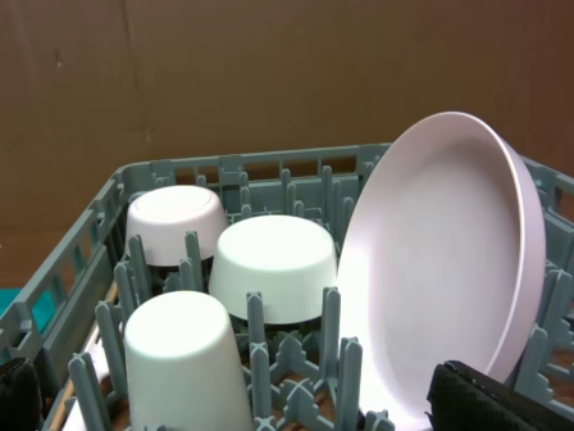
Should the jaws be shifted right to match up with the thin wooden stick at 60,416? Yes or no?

no

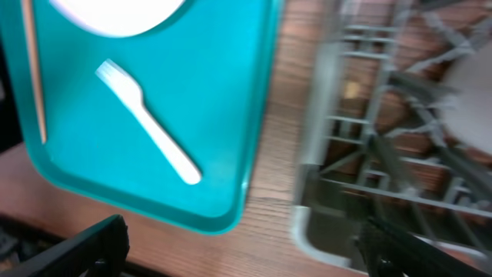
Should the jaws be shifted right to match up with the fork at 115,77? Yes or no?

no

